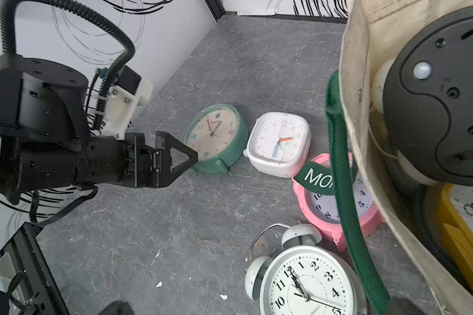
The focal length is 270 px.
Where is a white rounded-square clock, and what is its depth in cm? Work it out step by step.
Position in the image: (279, 140)
Edges: (251, 132), (307, 154)
Size in pixels = √((307 − 251)² + (154 − 132)²) = 60 px
Real size ≈ 9.7 cm
Depth = focal length × real size ÷ size in pixels = 270 × 9.7 ÷ 60 = 43.6 cm
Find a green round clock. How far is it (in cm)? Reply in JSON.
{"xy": [217, 130], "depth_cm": 49.2}
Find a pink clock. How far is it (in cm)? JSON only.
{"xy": [319, 205], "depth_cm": 35.3}
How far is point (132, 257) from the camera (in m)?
0.464
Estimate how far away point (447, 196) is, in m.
0.214
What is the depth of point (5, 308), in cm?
38.2
